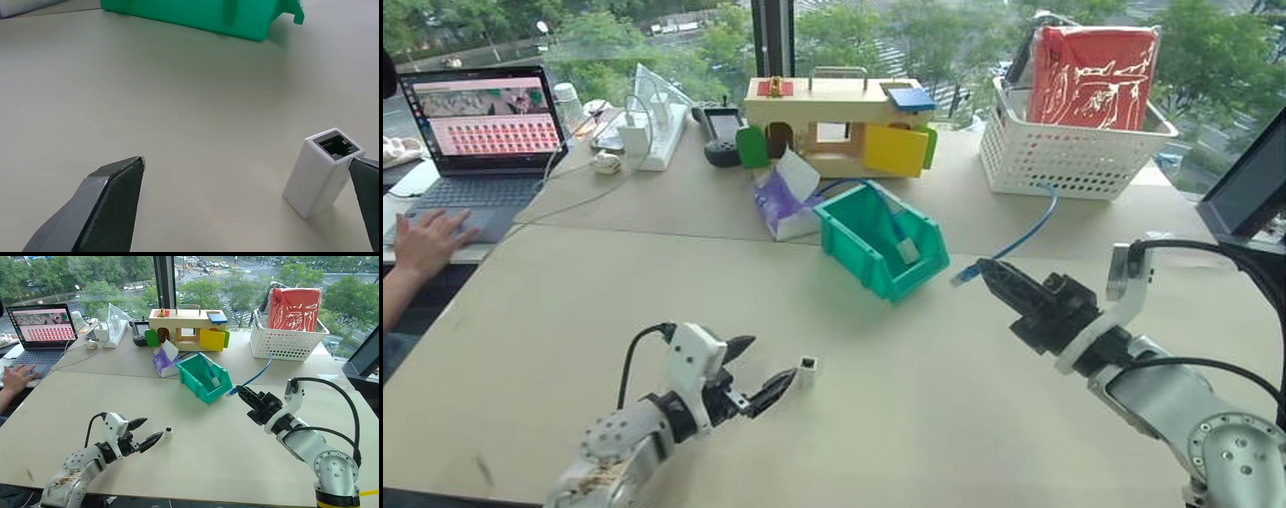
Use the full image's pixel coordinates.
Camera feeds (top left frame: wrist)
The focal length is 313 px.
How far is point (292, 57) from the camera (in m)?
0.254
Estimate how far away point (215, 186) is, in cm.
14.7
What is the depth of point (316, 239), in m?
0.134
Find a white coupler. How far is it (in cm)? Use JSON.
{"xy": [321, 170], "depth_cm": 12.0}
